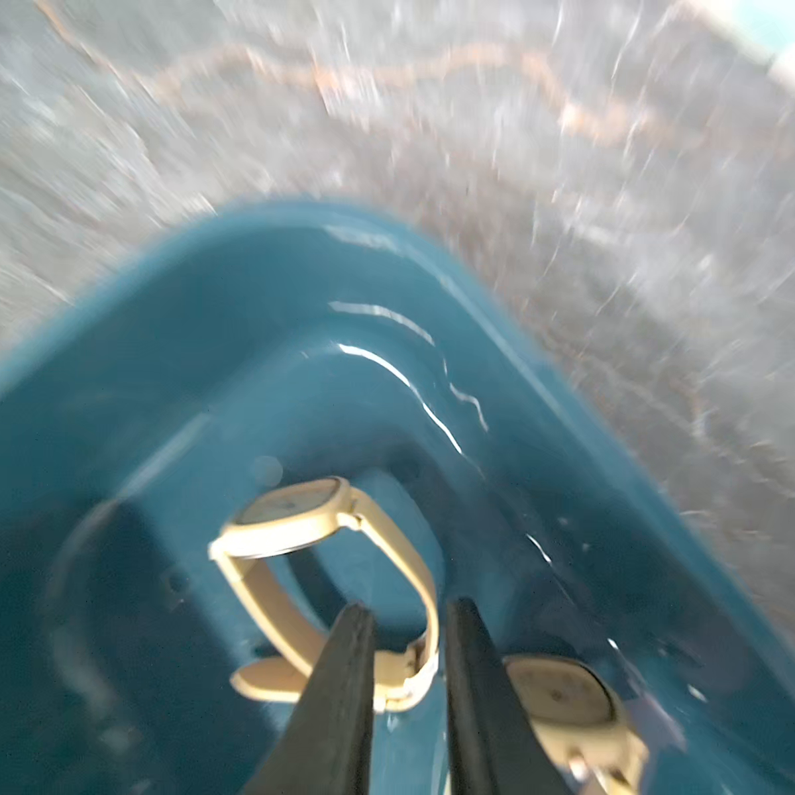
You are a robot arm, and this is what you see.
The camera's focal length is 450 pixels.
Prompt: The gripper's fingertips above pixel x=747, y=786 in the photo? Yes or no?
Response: Yes.

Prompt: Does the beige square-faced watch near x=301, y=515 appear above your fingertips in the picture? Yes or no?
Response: Yes.

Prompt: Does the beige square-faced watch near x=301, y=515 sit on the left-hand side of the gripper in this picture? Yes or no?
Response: Yes.

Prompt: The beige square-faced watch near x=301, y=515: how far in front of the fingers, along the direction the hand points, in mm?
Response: I'd say 28 millimeters.

